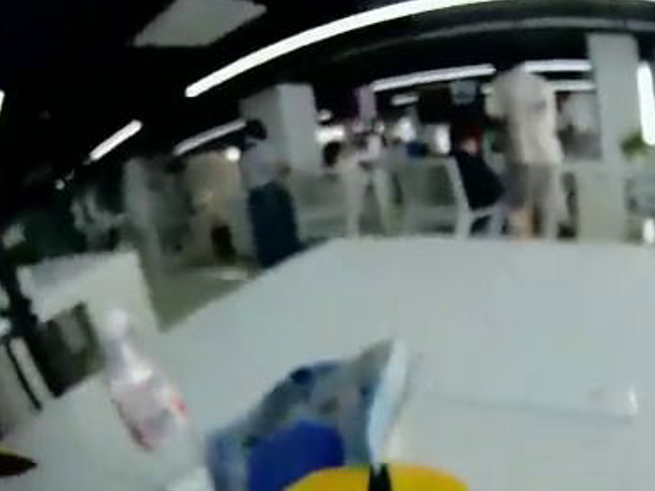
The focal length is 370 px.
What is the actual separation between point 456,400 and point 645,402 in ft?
0.672

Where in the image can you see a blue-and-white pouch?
(303, 454)

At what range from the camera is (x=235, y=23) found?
9.666 ft

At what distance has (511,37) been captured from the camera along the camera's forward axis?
14.186 feet

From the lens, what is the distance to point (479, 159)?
203.4 centimetres

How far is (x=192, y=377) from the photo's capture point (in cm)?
48.2

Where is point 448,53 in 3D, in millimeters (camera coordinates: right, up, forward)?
(1657, 2906, 4822)

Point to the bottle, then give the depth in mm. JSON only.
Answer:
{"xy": [145, 391], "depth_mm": 251}

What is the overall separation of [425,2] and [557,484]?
419.9 centimetres

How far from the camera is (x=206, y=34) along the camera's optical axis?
9.823 ft

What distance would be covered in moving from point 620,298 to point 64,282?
217.6 cm

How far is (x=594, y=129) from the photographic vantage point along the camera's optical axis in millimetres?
4004

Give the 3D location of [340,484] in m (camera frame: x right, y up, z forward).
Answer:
(0.002, -0.061, 0.082)

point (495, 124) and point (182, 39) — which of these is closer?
point (495, 124)

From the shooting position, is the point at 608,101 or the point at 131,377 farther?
the point at 608,101

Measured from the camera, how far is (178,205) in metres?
5.161

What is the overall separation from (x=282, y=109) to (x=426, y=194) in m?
3.599

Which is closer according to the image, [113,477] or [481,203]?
[113,477]

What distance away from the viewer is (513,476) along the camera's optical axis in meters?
0.228
